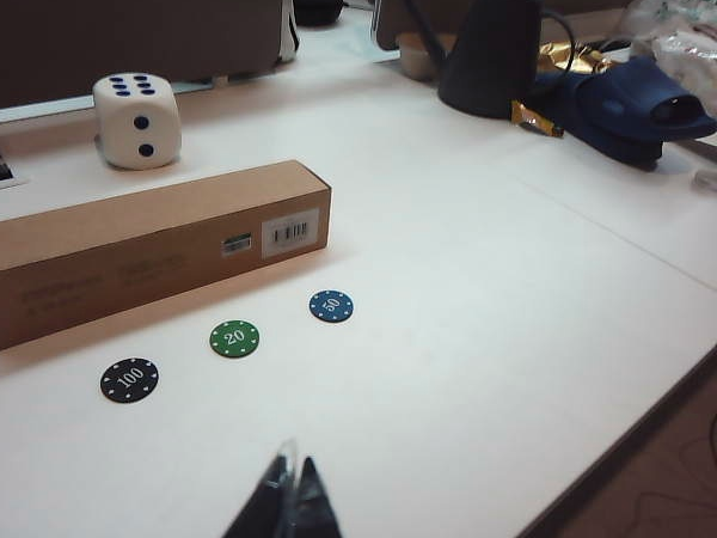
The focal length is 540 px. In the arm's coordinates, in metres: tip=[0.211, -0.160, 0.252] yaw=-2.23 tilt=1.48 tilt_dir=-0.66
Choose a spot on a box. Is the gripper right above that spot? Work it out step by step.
Box: pixel (43, 273)
Going straight down, the gripper lands: below the image
Offset right in the image ≈ -0.200 m
Offset up in the image ≈ 0.256 m
Image right, in the arm's axes = (cos(yaw), sin(yaw)) = (cos(-2.23), sin(-2.23)) = (-0.612, -0.790)
Image up, in the arm's axes = (-sin(yaw), cos(yaw)) = (0.790, -0.612)
Move = offset right * image right + offset up * image up = -0.200 * (-0.612, -0.790) + 0.256 * (0.790, -0.612) = (0.325, 0.001) m
Goal = tip + move = (0.211, -0.160) + (0.325, 0.001) = (0.536, -0.159) m
Length of the move = sqrt(0.325^2 + 0.001^2) = 0.325 m
Lined up (within 0.02 m)? 0.325 >= 0.02, so no
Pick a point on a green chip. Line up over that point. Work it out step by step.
Green chip: pixel (234, 338)
Going straight down, the gripper lands: below the image
Offset right in the image ≈ -0.071 m
Offset up in the image ≈ 0.263 m
Image right, in the arm's axes = (cos(yaw), sin(yaw)) = (cos(-2.23), sin(-2.23)) = (-0.612, -0.790)
Image up, in the arm's axes = (-sin(yaw), cos(yaw)) = (0.790, -0.612)
Move = offset right * image right + offset up * image up = -0.071 * (-0.612, -0.790) + 0.263 * (0.790, -0.612) = (0.251, -0.105) m
Goal = tip + move = (0.211, -0.160) + (0.251, -0.105) = (0.462, -0.265) m
Length of the move = sqrt(0.251^2 + (-0.105)^2) = 0.272 m
Lined up before the move (within 0.02 m)? 0.272 >= 0.02, so no
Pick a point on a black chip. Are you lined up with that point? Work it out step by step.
Black chip: pixel (128, 380)
Going straight down, the gripper lands: below the image
Offset right in the image ≈ -0.137 m
Offset up in the image ≈ 0.215 m
Image right, in the arm's axes = (cos(yaw), sin(yaw)) = (cos(-2.23), sin(-2.23)) = (-0.612, -0.790)
Image up, in the arm's axes = (-sin(yaw), cos(yaw)) = (0.790, -0.612)
Move = offset right * image right + offset up * image up = -0.137 * (-0.612, -0.790) + 0.215 * (0.790, -0.612) = (0.254, -0.023) m
Goal = tip + move = (0.211, -0.160) + (0.254, -0.023) = (0.465, -0.183) m
Length of the move = sqrt(0.254^2 + (-0.023)^2) = 0.255 m
Lined up (within 0.02 m)? 0.255 >= 0.02, so no
